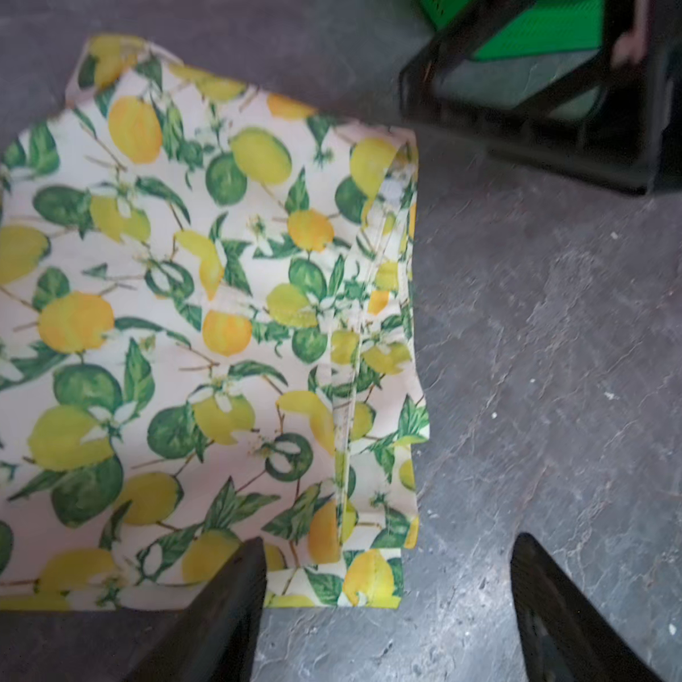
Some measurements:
Prompt: do i go right to grab the cloth near x=162, y=396? Yes or no?
Response: no

Prompt: left/right + up/down from the tool axis to the green perforated basket near x=560, y=24
Response: Lining up the fingers on the green perforated basket near x=560, y=24 means moving them 15.5 cm right and 16.7 cm up.

